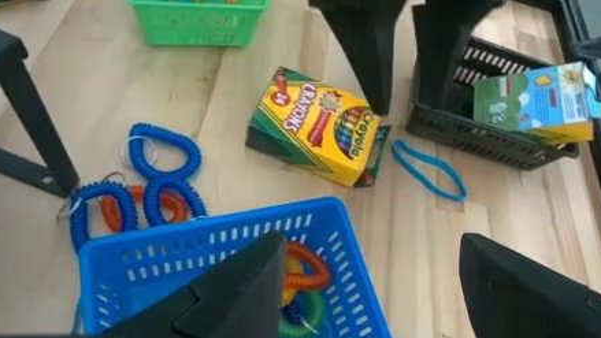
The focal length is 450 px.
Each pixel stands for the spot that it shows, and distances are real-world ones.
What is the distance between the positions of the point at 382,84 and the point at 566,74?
21.6 centimetres

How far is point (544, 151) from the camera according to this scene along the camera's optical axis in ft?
1.211

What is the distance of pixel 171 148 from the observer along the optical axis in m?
0.353

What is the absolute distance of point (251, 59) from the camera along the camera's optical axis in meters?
0.417

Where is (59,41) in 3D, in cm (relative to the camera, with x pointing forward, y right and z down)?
(38.7, -19.9, -10.6)

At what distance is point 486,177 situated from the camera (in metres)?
0.398

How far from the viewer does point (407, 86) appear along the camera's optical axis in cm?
44.1

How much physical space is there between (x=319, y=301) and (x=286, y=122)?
0.139 m

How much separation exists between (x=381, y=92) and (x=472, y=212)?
17.1 cm

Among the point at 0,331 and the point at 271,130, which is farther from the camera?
the point at 271,130

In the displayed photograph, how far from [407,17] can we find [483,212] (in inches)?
9.85

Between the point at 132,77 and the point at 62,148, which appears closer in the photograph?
the point at 62,148

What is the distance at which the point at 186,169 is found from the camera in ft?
1.107

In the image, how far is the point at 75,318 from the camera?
0.279 meters

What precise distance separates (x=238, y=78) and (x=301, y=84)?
0.062 meters

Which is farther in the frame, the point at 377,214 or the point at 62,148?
the point at 377,214

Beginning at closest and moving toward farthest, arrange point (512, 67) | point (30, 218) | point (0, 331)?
point (0, 331)
point (30, 218)
point (512, 67)

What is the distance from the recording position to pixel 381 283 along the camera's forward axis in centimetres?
32.5

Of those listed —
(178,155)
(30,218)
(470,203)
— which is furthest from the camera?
(470,203)

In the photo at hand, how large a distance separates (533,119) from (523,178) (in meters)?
0.065

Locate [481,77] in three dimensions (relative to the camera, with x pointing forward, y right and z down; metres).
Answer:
(0.453, 0.191, -0.097)

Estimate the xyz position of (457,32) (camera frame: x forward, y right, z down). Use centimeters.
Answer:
(28.1, 10.3, -8.9)

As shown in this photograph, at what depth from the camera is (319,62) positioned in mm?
433
